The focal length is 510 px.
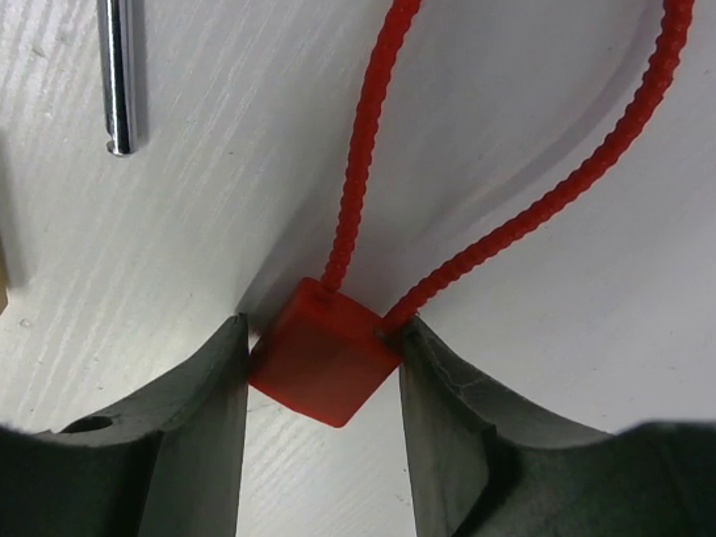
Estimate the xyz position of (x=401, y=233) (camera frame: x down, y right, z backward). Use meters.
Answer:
(-0.010, 0.011, -0.139)

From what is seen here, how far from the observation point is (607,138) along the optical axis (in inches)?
5.07

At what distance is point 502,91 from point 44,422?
0.171 meters

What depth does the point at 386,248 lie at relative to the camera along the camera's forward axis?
141 mm

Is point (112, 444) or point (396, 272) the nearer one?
point (112, 444)

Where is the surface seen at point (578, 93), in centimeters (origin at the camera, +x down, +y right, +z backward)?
(-4.1, 5.2, -12.3)

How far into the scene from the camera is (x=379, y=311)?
153 mm

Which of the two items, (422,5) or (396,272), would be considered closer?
(422,5)

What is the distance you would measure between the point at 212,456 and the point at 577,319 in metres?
0.122

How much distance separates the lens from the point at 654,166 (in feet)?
0.448

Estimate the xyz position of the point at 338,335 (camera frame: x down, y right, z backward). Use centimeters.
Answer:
(1.7, -0.5, -13.4)

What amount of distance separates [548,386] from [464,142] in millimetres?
99

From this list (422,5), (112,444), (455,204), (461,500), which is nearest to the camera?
(112,444)

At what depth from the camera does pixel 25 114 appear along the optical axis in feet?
0.360

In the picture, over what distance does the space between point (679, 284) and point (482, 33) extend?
10.3cm

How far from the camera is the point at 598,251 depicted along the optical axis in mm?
150

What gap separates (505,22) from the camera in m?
0.112

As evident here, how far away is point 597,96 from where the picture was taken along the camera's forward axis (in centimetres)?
12.4

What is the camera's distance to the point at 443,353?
0.113 metres

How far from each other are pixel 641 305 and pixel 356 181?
103 millimetres

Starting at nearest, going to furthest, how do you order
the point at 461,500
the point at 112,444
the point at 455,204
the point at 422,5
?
1. the point at 112,444
2. the point at 461,500
3. the point at 422,5
4. the point at 455,204

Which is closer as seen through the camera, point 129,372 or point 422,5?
point 422,5

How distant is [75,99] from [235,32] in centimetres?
3.9
